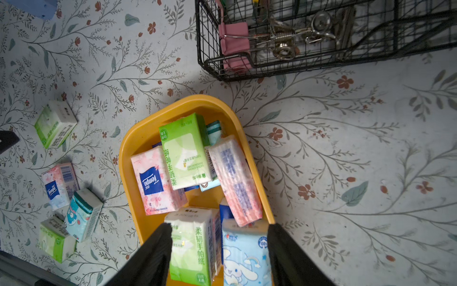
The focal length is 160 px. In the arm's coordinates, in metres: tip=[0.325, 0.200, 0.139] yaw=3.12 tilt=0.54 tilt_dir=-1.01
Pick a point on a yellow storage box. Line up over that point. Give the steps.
Yellow storage box: pixel (129, 150)
Where the gripper would land: (241, 196)
Offset right in the image: about -0.154 m
Offset up in the image: about 0.035 m
Image right, in the arm's axes = (cos(yaw), sin(yaw)) = (cos(3.12), sin(3.12)) = (-1.000, 0.022)
Image up, in the arm's axes = (-sin(yaw), cos(yaw)) = (-0.022, -1.000)
Move = offset right * image right + offset up * image up = -0.154 * (-1.000, 0.022) + 0.035 * (-0.022, -1.000) = (0.153, -0.038) m
Goal = tip + move = (0.325, 0.200) + (0.153, -0.038) = (0.478, 0.162) m
Distance to move = sqrt(0.153^2 + (-0.038)^2) = 0.158 m
Lined up already (within 0.02 m)? 0.158 >= 0.02, so no
